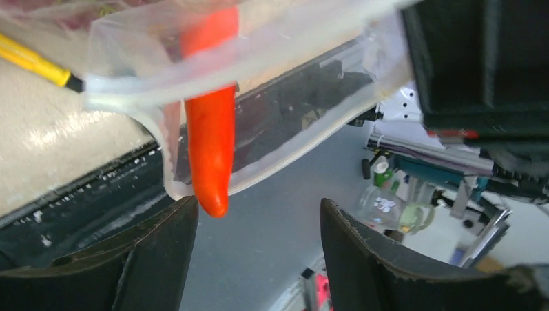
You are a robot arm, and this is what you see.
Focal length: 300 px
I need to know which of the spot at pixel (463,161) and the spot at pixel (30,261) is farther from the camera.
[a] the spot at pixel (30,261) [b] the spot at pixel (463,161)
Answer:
[b] the spot at pixel (463,161)
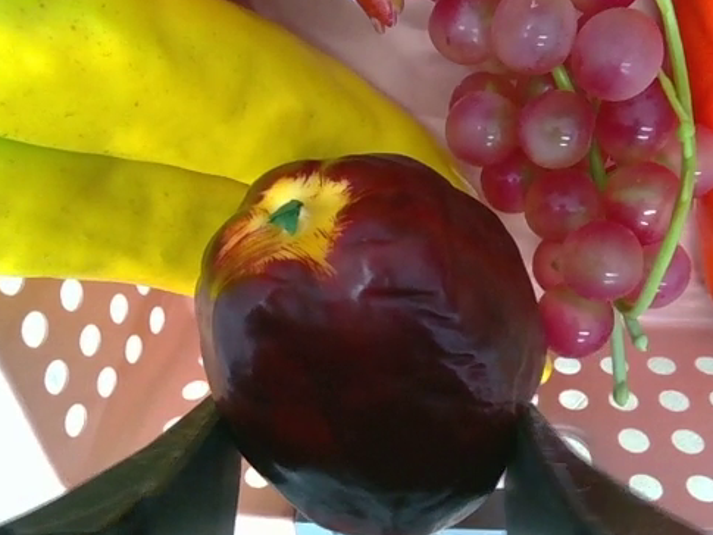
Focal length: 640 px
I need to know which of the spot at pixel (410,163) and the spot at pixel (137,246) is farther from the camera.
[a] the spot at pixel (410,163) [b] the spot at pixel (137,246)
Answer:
[b] the spot at pixel (137,246)
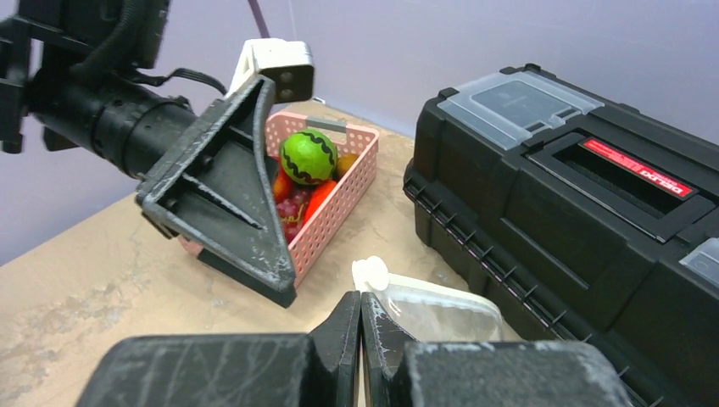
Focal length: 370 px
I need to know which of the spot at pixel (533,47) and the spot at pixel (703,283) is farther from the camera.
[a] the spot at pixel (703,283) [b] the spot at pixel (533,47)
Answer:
[b] the spot at pixel (533,47)
